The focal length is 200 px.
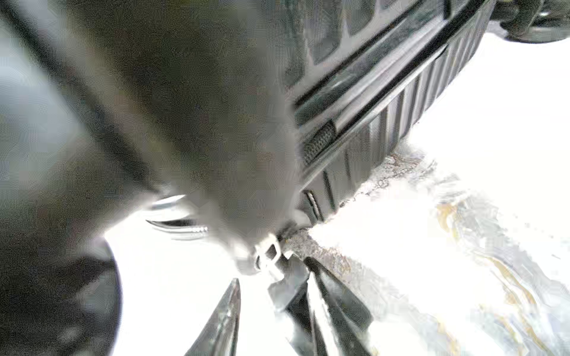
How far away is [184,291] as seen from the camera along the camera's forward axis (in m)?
0.20

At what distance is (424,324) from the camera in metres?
0.13

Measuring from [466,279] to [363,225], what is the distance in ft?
0.23

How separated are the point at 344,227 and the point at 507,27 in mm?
276

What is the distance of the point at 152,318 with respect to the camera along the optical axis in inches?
7.87

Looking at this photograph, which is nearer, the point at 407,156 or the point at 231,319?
the point at 231,319

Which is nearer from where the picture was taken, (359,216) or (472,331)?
(472,331)

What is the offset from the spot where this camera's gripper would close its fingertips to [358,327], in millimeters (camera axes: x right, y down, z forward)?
(38, 18, 2)

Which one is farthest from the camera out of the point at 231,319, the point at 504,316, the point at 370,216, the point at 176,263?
the point at 176,263

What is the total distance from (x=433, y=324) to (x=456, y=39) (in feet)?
0.66

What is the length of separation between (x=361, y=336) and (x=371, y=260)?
0.07 meters

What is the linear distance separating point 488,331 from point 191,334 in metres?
0.22

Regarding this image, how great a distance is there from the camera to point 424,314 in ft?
0.43

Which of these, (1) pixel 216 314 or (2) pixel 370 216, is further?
(2) pixel 370 216

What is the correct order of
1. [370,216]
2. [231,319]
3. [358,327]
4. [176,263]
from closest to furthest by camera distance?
[231,319] < [358,327] < [370,216] < [176,263]

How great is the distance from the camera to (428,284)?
138 mm

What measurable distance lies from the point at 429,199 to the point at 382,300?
8.7 cm

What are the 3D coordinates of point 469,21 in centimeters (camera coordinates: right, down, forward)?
(15.7, -11.8, 16.3)

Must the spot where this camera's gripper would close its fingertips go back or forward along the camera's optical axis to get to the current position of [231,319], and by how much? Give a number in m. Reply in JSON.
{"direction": "back", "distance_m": 0.026}

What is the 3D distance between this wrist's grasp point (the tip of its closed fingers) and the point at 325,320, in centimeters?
2.6

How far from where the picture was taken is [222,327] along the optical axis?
0.07 m

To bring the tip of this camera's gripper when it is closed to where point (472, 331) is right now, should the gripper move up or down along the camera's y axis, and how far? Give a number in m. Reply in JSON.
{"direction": "down", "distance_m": 0.036}

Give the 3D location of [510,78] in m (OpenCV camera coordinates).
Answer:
(0.236, -0.093, 0.203)

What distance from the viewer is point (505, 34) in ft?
0.77

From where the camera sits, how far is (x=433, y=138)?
0.20 metres

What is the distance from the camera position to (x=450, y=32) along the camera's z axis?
147 millimetres

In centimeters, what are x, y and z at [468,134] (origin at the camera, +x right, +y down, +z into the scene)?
(17.7, -3.6, 18.6)
